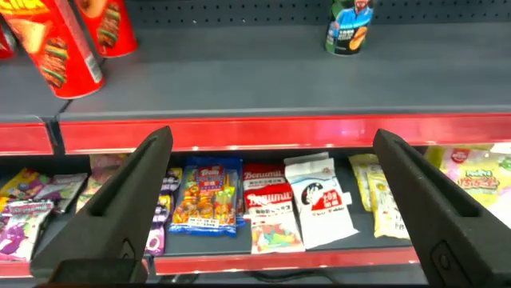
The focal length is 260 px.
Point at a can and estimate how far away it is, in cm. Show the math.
Pixel: (41, 19)
Edges: (30, 57), (78, 26)
Span in pixels = √((78 - 30)² + (57 - 26)²) = 57 px
Actual span ≈ 6.7 cm
Depth = focal length · actual span / span in pixels = 260 · 6.7 / 57 = 30.6 cm
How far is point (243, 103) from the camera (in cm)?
33.6
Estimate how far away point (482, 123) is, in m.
0.329
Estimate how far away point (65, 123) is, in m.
0.319
